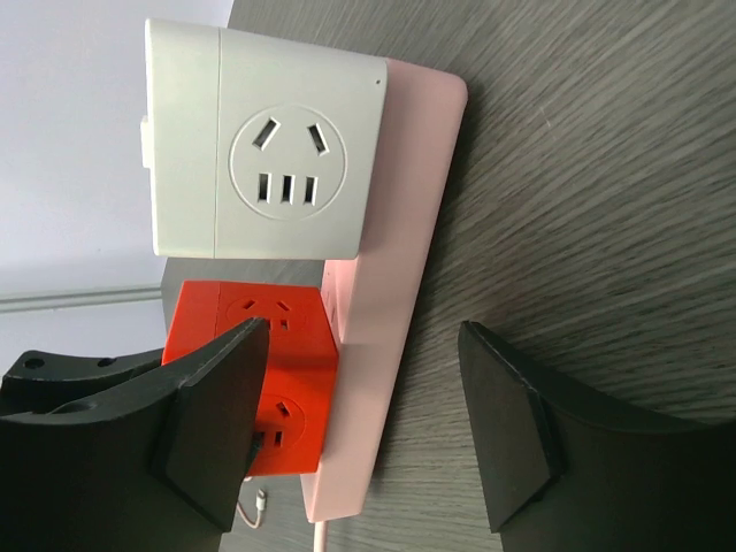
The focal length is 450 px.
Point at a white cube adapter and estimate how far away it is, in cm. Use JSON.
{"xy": [259, 127], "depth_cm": 10.3}
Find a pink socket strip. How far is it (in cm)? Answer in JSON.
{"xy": [369, 292], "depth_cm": 14.9}
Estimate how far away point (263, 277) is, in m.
0.350
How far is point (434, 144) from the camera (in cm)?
13.1
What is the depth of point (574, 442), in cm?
6.7
